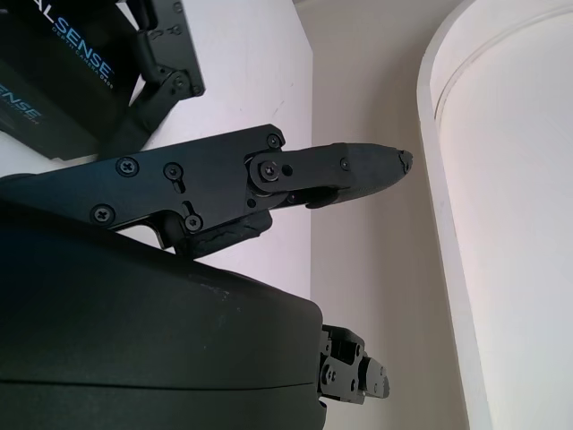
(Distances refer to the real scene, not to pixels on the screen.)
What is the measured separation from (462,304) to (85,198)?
680mm

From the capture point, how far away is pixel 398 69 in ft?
3.084

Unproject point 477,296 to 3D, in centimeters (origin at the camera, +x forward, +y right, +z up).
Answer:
(74.5, 39.1, -17.2)

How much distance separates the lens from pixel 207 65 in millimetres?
419

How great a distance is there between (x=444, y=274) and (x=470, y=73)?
614 millimetres

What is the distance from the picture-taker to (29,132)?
200mm

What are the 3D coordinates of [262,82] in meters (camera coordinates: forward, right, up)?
(0.593, -0.053, 0.225)

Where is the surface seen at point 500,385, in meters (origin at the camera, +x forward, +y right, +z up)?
(0.684, 0.404, -0.333)

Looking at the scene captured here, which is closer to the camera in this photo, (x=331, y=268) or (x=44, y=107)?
(x=44, y=107)

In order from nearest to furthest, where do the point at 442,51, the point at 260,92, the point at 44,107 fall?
the point at 44,107 → the point at 260,92 → the point at 442,51

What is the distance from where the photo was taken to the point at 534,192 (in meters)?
0.787

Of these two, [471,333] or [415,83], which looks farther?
[415,83]

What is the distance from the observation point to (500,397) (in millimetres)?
678

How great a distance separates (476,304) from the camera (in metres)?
0.741

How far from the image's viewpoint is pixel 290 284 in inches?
26.03

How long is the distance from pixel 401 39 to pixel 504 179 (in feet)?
1.537

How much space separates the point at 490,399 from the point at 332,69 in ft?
2.859

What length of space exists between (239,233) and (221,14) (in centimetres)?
47.1

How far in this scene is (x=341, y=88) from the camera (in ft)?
3.149

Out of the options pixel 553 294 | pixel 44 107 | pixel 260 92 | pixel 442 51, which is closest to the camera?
pixel 44 107

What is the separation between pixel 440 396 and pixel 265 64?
2.276 feet

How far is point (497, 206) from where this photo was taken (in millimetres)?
799

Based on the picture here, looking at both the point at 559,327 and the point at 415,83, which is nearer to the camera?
the point at 559,327
